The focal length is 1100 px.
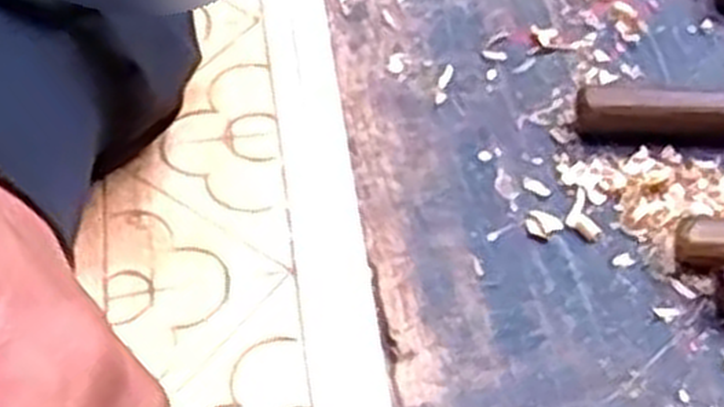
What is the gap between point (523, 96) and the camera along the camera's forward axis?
424 millimetres

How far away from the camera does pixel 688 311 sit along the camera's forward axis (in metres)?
0.356

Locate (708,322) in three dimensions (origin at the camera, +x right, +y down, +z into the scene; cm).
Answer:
(11.5, 4.0, 35.4)

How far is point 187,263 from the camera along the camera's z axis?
1.117ft

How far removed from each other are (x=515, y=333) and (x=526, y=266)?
0.028 meters

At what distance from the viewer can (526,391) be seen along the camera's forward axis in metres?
0.338

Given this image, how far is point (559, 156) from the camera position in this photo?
15.80 inches

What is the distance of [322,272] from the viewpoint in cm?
33.5

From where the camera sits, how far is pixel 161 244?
345 mm

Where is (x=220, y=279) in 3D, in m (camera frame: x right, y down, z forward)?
(-0.041, 0.023, 0.335)

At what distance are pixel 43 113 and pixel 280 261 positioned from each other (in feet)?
0.253

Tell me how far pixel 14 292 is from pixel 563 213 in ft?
0.688

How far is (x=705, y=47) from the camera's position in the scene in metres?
0.445

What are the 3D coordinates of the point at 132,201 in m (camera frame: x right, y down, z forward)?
(-0.070, 0.000, 0.357)

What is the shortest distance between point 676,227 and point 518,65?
0.102m

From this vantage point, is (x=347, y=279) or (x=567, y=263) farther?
(x=567, y=263)

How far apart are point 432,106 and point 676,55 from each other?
0.106m

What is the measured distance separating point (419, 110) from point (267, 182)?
0.085 m

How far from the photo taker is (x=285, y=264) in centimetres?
33.6
